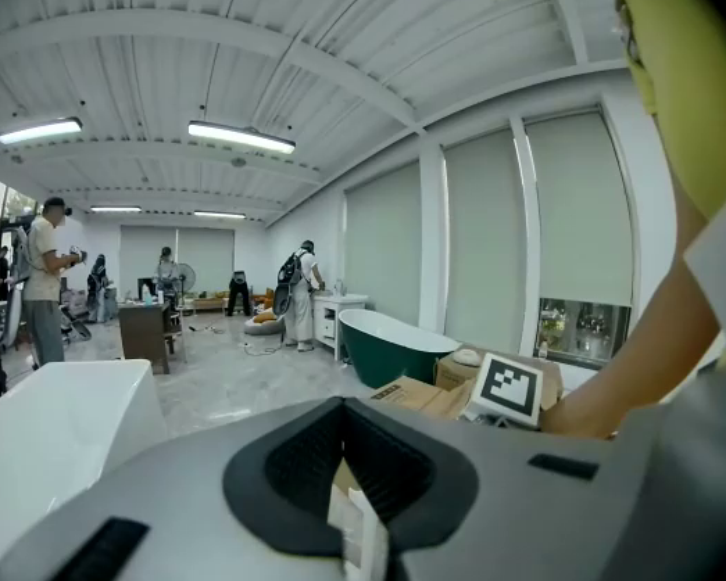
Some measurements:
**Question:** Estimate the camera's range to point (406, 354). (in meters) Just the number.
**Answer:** 1.619

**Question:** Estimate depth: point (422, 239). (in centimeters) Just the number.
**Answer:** 219.9

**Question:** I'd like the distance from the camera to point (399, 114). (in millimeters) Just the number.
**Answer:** 1738

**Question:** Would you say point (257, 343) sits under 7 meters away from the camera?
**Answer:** yes

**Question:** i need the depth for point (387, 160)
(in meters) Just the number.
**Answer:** 2.503

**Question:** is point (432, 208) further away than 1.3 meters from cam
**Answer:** yes

